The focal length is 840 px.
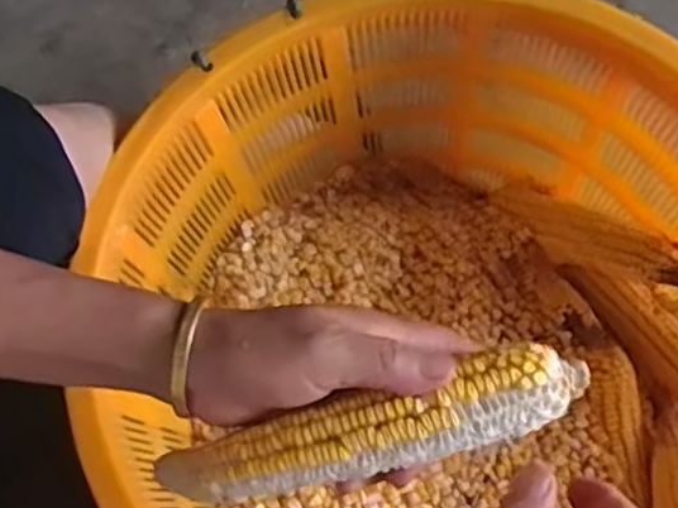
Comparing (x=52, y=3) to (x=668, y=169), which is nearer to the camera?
(x=668, y=169)

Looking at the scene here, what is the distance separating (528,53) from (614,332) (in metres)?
0.240

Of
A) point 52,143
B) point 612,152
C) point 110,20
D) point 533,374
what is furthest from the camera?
point 110,20

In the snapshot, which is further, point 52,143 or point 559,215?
point 559,215

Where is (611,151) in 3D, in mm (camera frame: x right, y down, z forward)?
(208, -79, 646)

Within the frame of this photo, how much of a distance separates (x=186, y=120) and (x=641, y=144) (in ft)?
1.074

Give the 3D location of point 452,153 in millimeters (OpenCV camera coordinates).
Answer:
(100, -89, 748)

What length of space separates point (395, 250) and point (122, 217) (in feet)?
0.815

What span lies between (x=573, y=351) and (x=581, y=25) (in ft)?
0.828

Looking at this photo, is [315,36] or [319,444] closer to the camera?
[319,444]

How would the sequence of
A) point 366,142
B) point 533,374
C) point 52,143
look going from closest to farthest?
point 533,374, point 52,143, point 366,142

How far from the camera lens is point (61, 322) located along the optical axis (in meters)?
0.364

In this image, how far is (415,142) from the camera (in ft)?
2.422

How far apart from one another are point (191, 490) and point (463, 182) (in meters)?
0.457

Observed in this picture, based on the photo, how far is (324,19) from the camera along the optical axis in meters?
0.587

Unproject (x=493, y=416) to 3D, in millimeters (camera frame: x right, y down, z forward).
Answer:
(65, 69, 353)

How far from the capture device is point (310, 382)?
342 mm

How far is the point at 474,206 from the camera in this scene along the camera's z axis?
743 millimetres

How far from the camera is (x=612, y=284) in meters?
0.680

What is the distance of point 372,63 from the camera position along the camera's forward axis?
0.636 meters

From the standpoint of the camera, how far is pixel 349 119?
69.1 centimetres

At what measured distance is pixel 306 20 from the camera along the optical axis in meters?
0.584

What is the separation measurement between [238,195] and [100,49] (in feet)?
1.388
